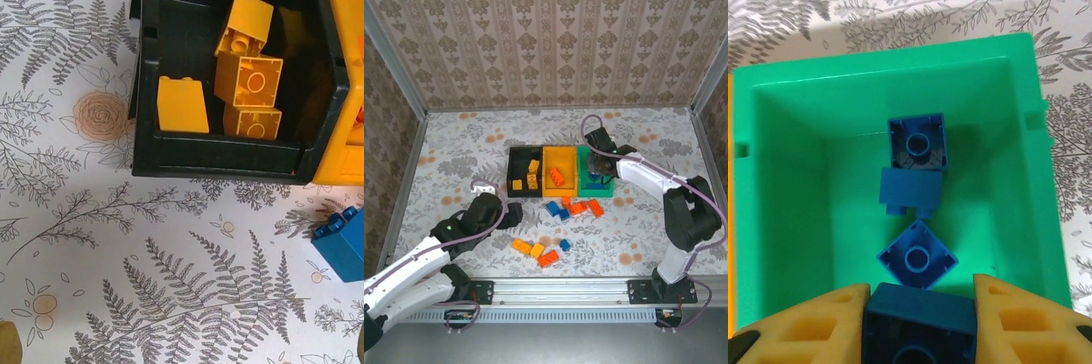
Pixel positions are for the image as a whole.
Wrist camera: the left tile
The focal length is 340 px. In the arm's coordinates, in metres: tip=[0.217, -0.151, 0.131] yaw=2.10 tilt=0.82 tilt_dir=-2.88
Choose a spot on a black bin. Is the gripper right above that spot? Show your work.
Black bin: at (215, 162)
Going straight down, the gripper lands at: (133, 331)
Offset right in the picture ≈ 0.041 m
Offset up in the picture ≈ 0.099 m
Picture right, in the arm's axes = (cos(yaw), sin(yaw)) = (cos(2.10), sin(2.10)) = (-0.505, 0.863)
Picture up, in the arm's axes = (-sin(yaw), cos(yaw)) = (-0.863, -0.505)
Move = offset right × picture right + offset up × picture up = 0.041 × (-0.505, 0.863) + 0.099 × (-0.863, -0.505) = (-0.106, -0.015) m
Target = tip + move = (0.217, -0.151) + (-0.106, -0.015) = (0.111, -0.166) m
Distance to move = √((-0.106)² + (-0.015)²) = 0.107 m
Lined up (within 0.02 m)? 0.107 ≥ 0.02, so no
